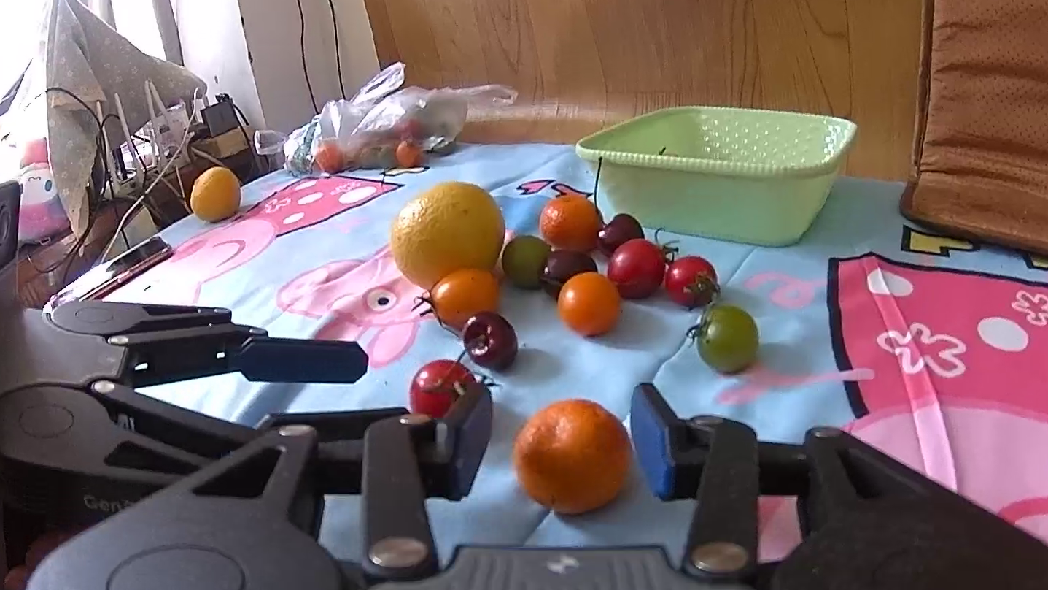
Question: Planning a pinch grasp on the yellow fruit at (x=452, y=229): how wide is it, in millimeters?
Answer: around 64 mm

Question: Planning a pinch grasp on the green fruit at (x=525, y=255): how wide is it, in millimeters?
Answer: around 25 mm

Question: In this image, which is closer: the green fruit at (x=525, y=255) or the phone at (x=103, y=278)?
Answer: the green fruit

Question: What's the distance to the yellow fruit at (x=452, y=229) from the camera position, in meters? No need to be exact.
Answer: around 0.28 m

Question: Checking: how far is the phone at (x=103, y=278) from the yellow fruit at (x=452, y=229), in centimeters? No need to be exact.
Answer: around 47 cm

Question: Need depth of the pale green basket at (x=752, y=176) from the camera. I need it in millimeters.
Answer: around 278 mm

